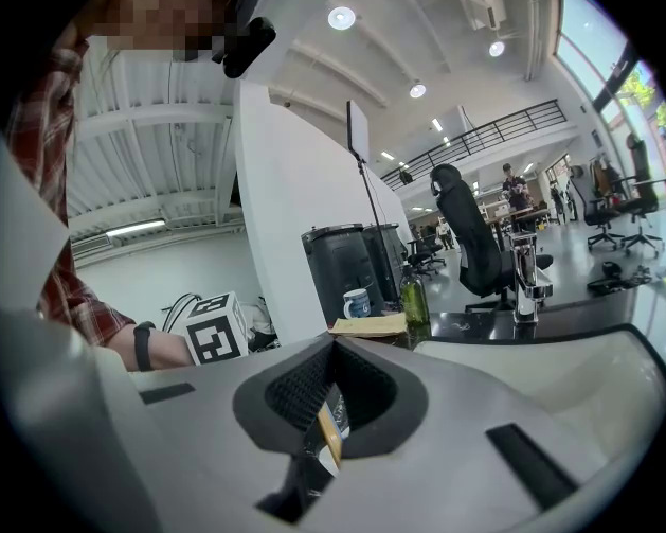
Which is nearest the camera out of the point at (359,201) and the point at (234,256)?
the point at (359,201)

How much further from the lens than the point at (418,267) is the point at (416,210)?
2.74 meters

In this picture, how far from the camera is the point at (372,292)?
1.36 meters

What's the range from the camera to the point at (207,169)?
1.84 meters

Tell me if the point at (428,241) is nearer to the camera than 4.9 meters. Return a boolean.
true

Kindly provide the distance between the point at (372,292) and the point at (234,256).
3.89 meters

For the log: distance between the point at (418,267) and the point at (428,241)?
0.85 meters

